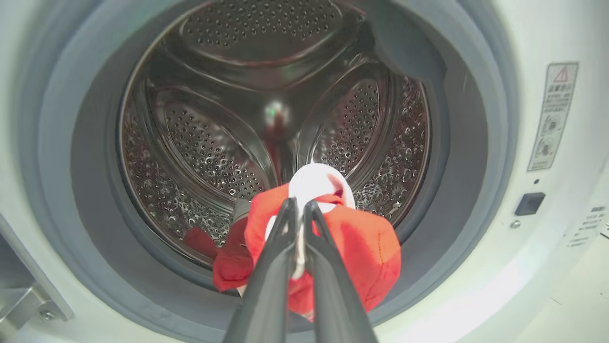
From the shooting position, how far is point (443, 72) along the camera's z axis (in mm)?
136

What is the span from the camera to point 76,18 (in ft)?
0.32

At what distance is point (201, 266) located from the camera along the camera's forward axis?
23.1cm

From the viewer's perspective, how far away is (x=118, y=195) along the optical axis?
0.653 feet

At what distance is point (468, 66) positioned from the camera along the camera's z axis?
0.377 ft

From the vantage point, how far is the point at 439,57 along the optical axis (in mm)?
131

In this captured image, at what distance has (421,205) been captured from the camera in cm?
19.9

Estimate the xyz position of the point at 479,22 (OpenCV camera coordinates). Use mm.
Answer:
(80, -73, 101)

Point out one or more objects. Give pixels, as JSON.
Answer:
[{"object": "grey gasket", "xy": [456, 157]}, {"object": "steel drum", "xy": [214, 143]}]

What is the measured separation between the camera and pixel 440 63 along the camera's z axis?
0.13 m
